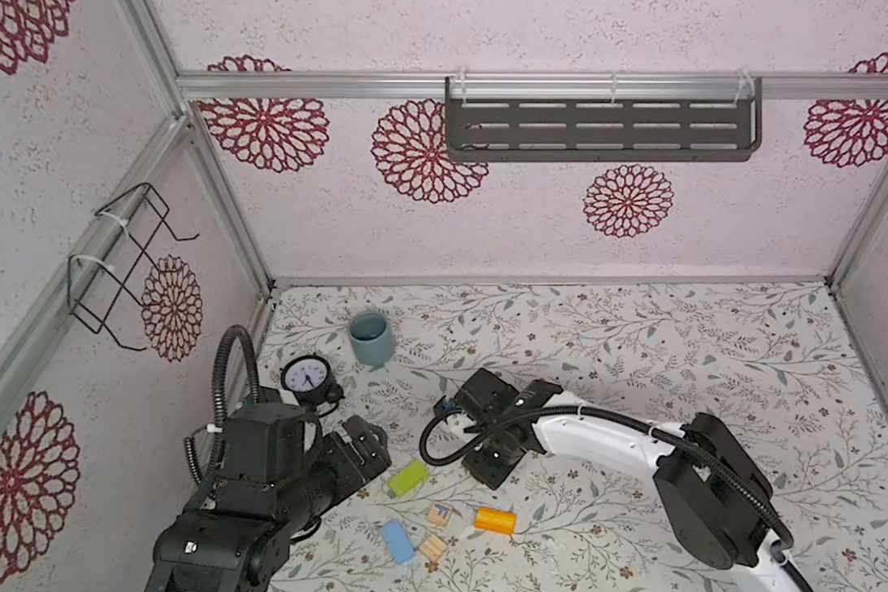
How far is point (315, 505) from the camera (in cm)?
58.0
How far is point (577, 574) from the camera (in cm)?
86.7
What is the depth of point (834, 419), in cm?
103.4
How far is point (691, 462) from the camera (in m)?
0.62
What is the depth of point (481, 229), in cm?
119.9
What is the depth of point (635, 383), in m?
1.08
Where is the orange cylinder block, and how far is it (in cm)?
(503, 523), 90.4 cm
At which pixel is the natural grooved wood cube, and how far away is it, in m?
(433, 546), 0.879 m
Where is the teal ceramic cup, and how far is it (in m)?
(373, 338), 1.056 m
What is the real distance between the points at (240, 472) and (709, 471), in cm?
44.9
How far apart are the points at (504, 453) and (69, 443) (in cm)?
54.3
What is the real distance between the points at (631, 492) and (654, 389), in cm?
20.7
